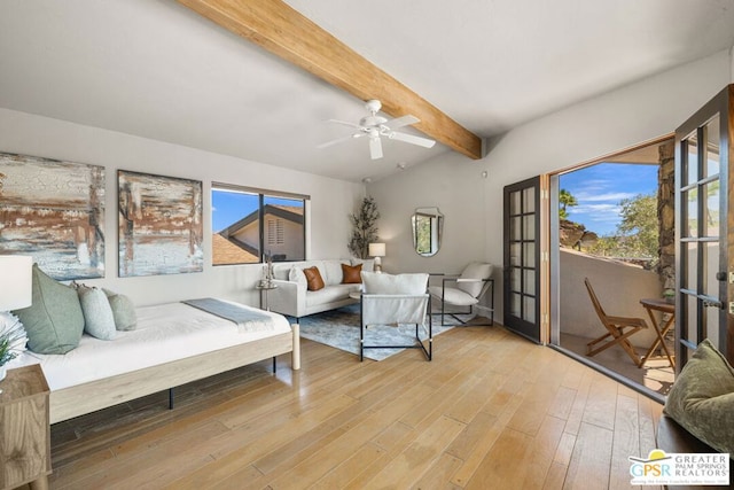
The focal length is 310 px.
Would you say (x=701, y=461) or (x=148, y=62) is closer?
(x=701, y=461)

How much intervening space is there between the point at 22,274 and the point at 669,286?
20.1ft

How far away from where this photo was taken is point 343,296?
17.1 feet

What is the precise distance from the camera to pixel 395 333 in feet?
13.8

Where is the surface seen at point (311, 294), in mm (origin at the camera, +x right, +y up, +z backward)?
(-852, -755, -4758)

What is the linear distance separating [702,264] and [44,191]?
5606mm

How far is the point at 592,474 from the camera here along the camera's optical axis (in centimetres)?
169

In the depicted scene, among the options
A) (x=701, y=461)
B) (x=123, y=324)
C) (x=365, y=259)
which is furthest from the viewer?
(x=365, y=259)

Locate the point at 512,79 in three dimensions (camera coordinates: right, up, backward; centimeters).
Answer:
(142, 162, -304)

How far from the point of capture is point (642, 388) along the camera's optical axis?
2.63 m

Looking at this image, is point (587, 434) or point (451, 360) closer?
point (587, 434)

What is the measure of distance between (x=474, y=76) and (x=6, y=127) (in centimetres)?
451

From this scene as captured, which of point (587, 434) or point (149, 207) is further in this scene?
point (149, 207)

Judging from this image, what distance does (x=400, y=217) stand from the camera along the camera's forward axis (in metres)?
6.25

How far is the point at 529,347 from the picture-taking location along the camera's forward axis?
12.3ft

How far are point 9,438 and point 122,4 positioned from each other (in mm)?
2547

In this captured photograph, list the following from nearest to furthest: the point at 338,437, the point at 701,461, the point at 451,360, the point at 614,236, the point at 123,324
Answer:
the point at 701,461 < the point at 338,437 < the point at 123,324 < the point at 451,360 < the point at 614,236

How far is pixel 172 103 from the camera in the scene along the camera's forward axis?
318cm

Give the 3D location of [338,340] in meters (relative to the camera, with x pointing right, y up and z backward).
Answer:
(-0.36, -1.22, -3.98)

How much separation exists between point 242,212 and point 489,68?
398cm

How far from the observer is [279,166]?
526cm

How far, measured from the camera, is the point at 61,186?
10.5 feet

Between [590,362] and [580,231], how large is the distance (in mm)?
2606
